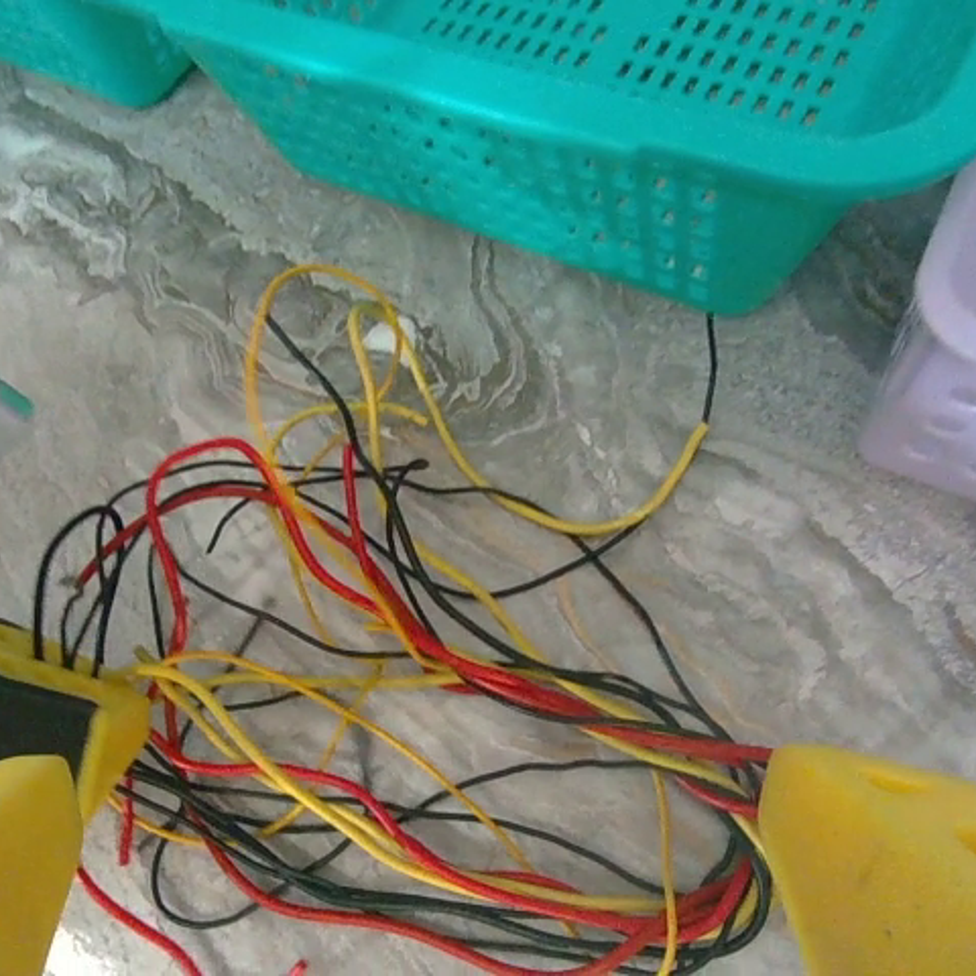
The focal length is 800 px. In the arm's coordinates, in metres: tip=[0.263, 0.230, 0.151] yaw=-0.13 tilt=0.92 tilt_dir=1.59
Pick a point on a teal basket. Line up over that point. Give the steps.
Teal basket: at (674, 147)
Going straight down, the gripper lands at: (517, 839)
Offset right in the image ≈ 0.050 m
Offset up in the image ≈ 0.124 m
Image right, in the arm's axes = (cos(yaw), sin(yaw)) = (cos(-0.13), sin(-0.13)) = (0.992, -0.130)
Image up, in the arm's axes = (-sin(yaw), cos(yaw)) = (0.130, 0.992)
Move = offset right × image right + offset up × image up = 0.050 × (0.992, -0.130) + 0.124 × (0.130, 0.992) = (0.066, 0.117) m
Goal = tip + move = (0.263, 0.230) + (0.066, 0.117) = (0.329, 0.347) m
Distance to move = √(0.066² + 0.117²) = 0.134 m
Lined up already (within 0.02 m)? 0.134 ≥ 0.02, so no
